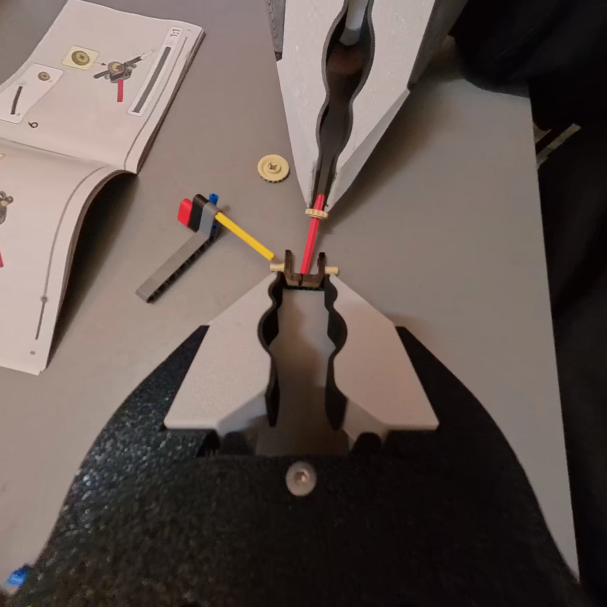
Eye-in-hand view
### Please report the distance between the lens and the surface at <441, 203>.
Approx. 17.6 cm.

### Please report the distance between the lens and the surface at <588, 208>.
Approx. 18.0 cm.

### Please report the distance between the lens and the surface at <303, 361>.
Approx. 14.3 cm.

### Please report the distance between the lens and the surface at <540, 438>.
Approx. 14.1 cm.

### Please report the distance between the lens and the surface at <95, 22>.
Approx. 19.3 cm.

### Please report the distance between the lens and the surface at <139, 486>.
Approx. 5.2 cm.

